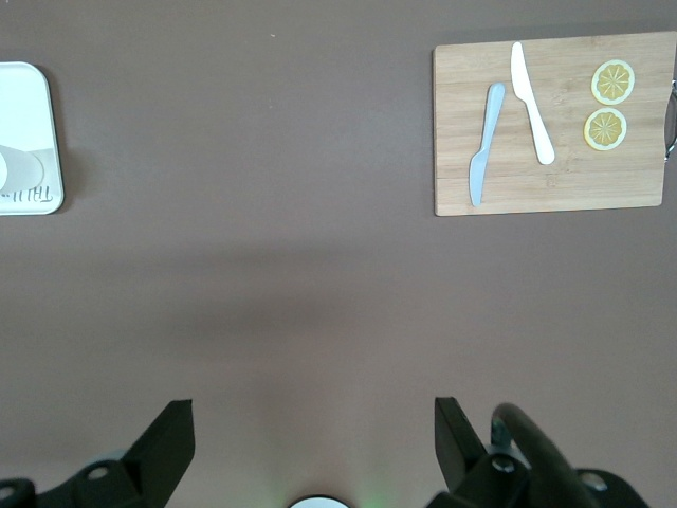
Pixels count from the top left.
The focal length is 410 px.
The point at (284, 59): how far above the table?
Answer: 0.0 cm
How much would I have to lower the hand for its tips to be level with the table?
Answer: 47.4 cm
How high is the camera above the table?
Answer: 62.5 cm
